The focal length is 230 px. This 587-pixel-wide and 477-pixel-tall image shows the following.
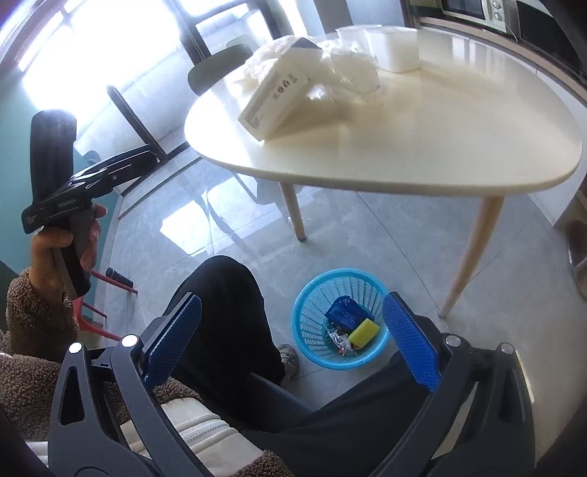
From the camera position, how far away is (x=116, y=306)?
1154 millimetres

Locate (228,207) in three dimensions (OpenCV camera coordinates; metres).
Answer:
(-0.367, -0.144, 1.271)

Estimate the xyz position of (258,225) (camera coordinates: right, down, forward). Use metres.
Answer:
(-0.168, -0.032, 1.116)

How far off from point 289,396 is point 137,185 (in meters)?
2.544

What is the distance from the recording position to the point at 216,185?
144.0 cm

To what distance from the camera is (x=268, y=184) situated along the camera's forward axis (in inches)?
50.08

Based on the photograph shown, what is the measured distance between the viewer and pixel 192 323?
92mm

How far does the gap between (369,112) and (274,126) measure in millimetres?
77

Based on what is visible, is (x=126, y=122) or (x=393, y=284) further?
(x=126, y=122)

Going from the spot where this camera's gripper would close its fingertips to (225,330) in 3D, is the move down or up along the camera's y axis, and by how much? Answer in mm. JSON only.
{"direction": "down", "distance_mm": 121}

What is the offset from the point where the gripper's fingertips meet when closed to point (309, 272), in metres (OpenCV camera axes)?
(0.069, 0.122, 0.761)

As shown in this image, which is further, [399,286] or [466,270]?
[399,286]

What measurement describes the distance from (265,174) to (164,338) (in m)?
0.119

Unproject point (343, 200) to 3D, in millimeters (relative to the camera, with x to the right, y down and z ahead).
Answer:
(241, -149, 1039)

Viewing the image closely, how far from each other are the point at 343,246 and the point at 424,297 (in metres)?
0.385

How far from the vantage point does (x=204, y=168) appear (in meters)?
1.639

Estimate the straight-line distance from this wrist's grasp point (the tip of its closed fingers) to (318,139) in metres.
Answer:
0.107

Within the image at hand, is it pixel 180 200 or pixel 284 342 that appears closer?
pixel 284 342

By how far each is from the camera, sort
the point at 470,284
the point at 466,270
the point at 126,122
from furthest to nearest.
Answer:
the point at 126,122 → the point at 470,284 → the point at 466,270

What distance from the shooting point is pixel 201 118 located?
277 mm

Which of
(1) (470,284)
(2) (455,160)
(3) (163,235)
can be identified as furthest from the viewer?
(3) (163,235)

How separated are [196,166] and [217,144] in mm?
1738

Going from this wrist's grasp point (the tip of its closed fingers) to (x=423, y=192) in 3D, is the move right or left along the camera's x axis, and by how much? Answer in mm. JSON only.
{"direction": "right", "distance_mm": 70}

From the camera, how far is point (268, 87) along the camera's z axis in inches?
5.36

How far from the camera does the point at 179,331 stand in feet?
0.266

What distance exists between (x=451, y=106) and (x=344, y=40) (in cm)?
13.3

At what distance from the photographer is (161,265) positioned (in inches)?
47.43
